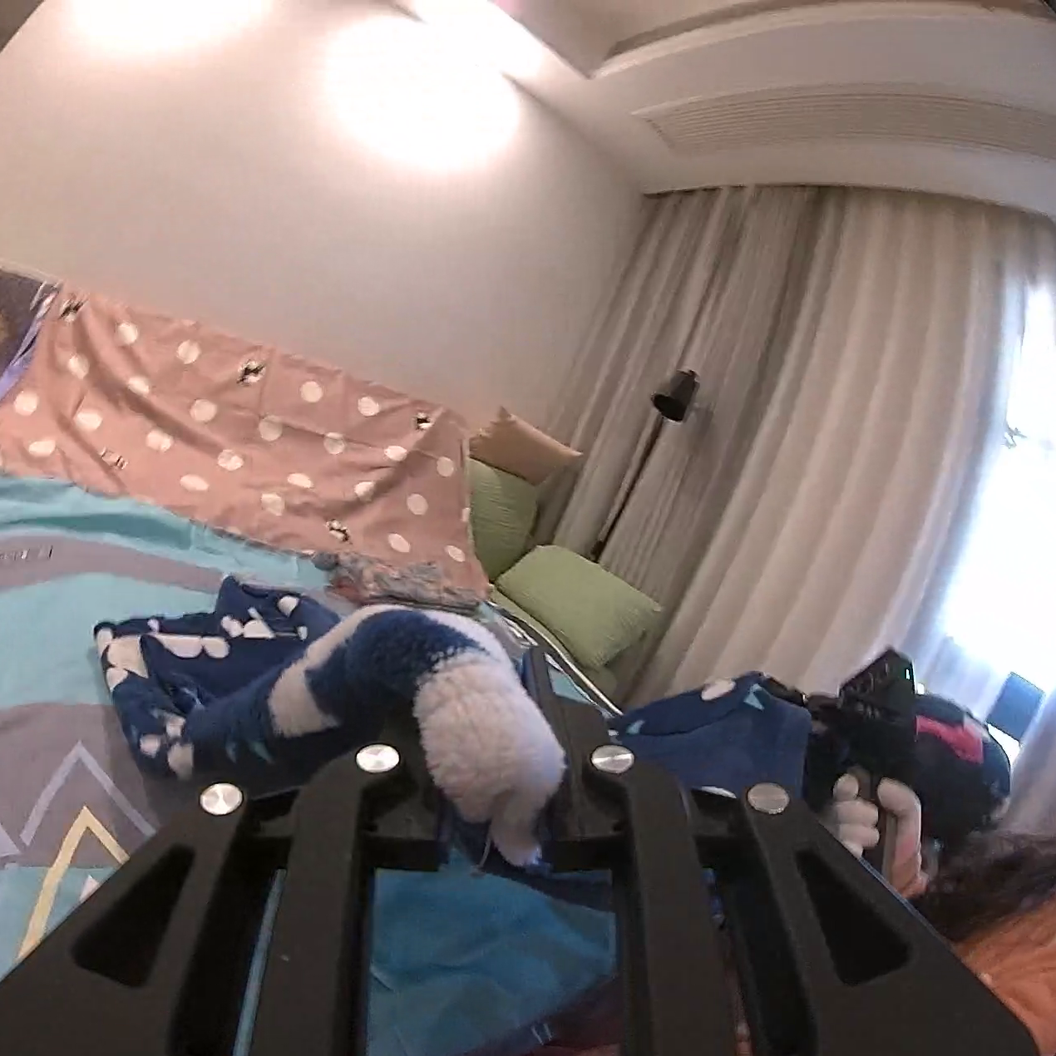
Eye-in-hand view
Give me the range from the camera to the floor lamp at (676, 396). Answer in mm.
1477 mm

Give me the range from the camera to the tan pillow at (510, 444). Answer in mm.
1861 mm

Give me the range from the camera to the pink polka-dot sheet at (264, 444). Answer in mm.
1302 mm

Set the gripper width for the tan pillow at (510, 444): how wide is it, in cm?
19.9 cm

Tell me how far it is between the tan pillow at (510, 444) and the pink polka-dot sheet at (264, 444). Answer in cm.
89.6 cm

